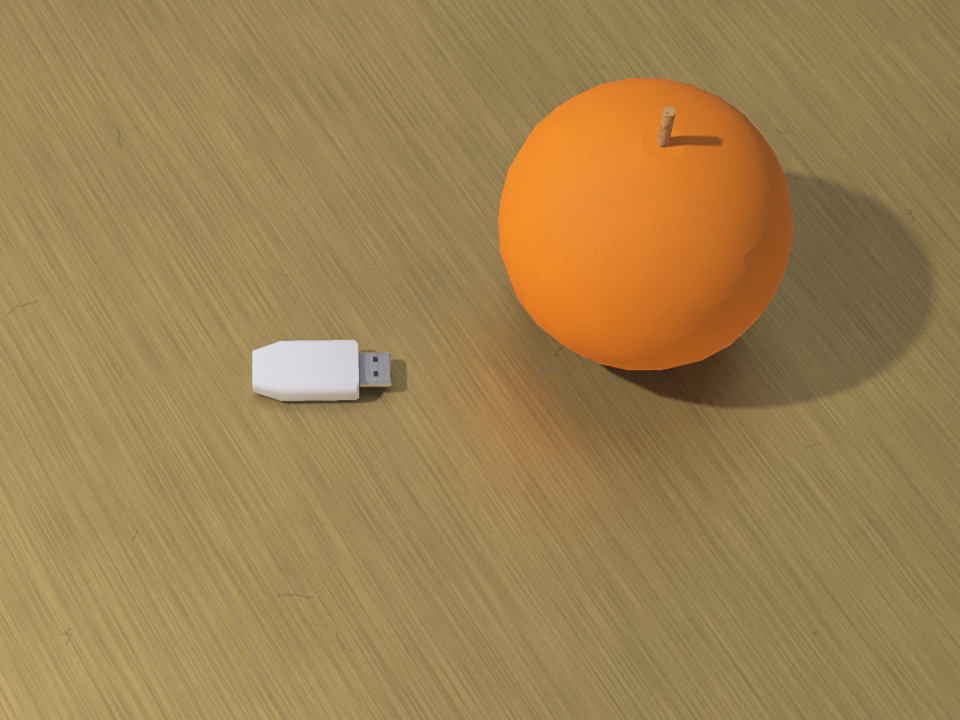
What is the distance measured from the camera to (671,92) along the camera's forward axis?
0.45 metres

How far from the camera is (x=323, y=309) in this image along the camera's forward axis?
47.6cm

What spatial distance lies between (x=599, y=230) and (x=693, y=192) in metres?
0.02

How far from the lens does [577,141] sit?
1.434 feet

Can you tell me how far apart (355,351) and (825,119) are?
13.2 cm

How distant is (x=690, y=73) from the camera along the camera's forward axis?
51.7cm

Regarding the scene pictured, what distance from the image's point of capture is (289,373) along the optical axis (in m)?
0.46

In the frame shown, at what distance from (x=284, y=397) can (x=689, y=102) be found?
0.347 feet

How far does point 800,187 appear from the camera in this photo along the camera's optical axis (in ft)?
1.65

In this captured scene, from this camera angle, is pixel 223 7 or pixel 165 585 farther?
pixel 223 7

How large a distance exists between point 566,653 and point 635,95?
0.377 feet

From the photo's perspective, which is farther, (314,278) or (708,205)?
(314,278)

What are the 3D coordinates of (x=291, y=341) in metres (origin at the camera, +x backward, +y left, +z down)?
(-0.464, 0.041, -0.004)

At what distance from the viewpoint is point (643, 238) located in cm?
42.8

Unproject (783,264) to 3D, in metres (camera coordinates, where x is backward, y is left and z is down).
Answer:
(-0.448, -0.063, -0.020)

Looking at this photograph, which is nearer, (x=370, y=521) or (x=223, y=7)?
(x=370, y=521)

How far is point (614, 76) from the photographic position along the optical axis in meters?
0.52
